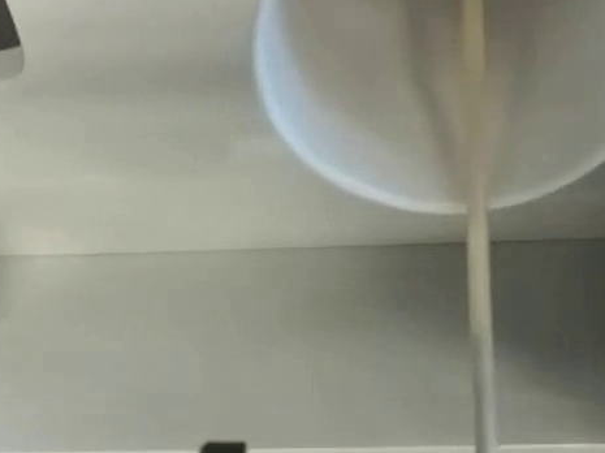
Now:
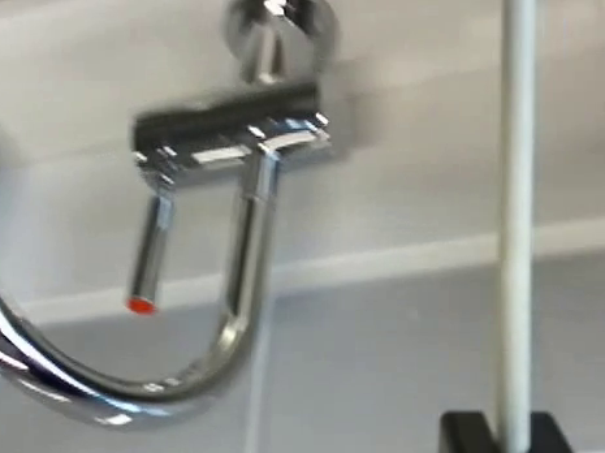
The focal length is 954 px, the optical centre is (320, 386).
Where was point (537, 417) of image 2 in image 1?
moved
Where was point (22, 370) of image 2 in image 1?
out of view
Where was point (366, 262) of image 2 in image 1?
out of view
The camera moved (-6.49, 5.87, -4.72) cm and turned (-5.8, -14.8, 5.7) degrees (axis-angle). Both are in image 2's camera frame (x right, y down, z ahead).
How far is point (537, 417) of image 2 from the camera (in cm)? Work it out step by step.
Match in image 1: it moved, so can't triangulate
Depth ≈ 16.3 cm
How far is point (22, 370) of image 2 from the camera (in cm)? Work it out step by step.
Match in image 1: out of view, so can't triangulate
Depth ≈ 29.5 cm
